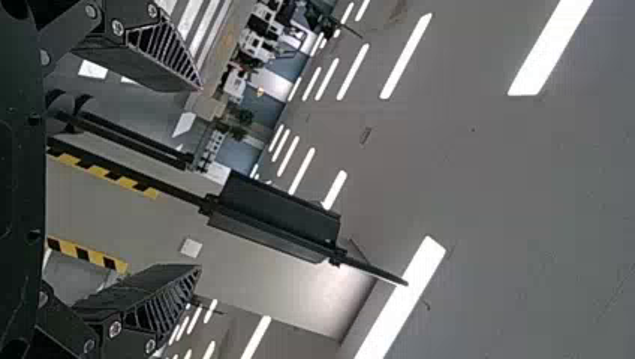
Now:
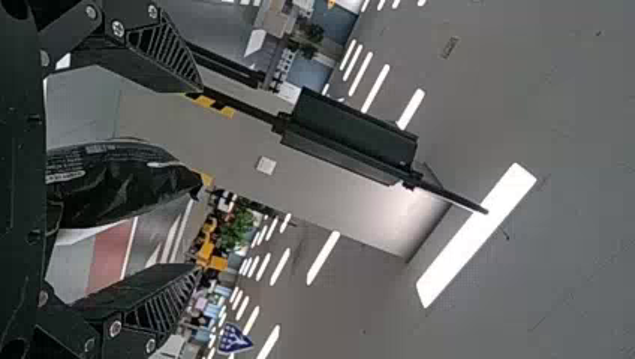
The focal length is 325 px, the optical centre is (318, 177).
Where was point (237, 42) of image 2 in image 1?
[165, 125]
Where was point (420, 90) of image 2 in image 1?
[342, 171]
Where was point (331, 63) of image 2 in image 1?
[260, 145]
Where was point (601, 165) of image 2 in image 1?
[491, 235]
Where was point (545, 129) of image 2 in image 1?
[447, 206]
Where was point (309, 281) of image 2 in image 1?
out of view
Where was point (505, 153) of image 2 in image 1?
[418, 227]
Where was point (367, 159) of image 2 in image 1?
[294, 238]
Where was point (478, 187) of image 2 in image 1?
[398, 260]
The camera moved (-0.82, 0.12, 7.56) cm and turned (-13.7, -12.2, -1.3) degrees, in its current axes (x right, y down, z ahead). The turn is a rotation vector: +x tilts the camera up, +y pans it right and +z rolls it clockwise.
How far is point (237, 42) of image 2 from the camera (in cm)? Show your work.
Same point in image 1: (165, 125)
Lens distortion: small
Corrected for the turn = (165, 125) rotated by (13.7, 12.2, 1.3) degrees = (238, 45)
Parallax in y = 45 - 42 = 3 px, too small to triangulate
Depth by eye ≈ 521.5 cm
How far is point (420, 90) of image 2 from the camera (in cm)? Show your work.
Same point in image 1: (342, 171)
Lens distortion: small
Corrected for the turn = (342, 171) rotated by (13.7, 12.2, 1.3) degrees = (417, 91)
Parallax in x = 417 - 420 = -3 px, too small to triangulate
Depth by eye ≈ 420.6 cm
